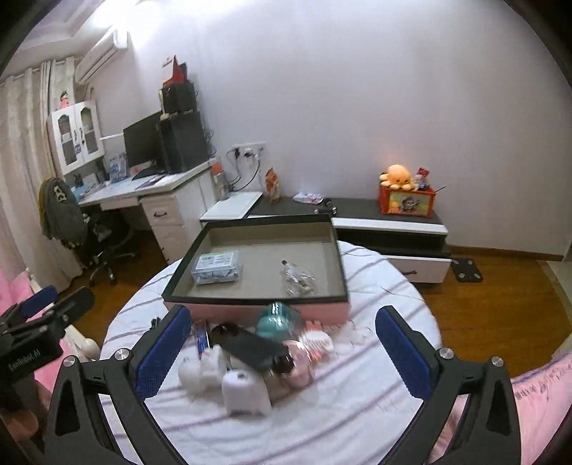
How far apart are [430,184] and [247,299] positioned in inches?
57.33

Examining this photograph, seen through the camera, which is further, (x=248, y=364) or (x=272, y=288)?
(x=272, y=288)

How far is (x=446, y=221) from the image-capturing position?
127.8 centimetres

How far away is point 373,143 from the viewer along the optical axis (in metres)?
1.167

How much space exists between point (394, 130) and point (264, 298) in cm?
130.9

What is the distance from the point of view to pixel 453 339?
83.3 cm

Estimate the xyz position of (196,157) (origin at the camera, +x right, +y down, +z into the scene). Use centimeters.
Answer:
(-55.9, -57.1, 128.0)

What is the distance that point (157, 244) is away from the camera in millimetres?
1969

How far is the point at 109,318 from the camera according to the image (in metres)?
1.202

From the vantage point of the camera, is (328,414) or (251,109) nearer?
(328,414)

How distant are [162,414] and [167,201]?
44.74 inches

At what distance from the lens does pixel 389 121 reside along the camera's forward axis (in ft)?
3.476

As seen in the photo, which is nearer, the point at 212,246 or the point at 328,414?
the point at 328,414

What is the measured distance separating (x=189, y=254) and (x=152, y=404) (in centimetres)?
28.0

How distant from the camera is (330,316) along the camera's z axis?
292 mm

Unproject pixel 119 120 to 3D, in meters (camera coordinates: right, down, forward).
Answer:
(-1.555, -1.196, 1.415)

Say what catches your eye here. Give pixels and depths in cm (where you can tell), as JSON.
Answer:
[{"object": "teal glass bottle", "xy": [277, 320]}, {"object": "clear glass bottle", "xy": [298, 279]}, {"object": "pink round compact", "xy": [298, 362], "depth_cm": 21.1}, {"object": "white tooth-shaped case", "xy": [247, 393], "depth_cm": 19.3}, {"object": "bed", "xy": [357, 411], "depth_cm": 18.8}, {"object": "shallow pink box", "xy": [250, 309], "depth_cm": 29.5}]

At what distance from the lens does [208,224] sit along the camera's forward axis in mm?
490
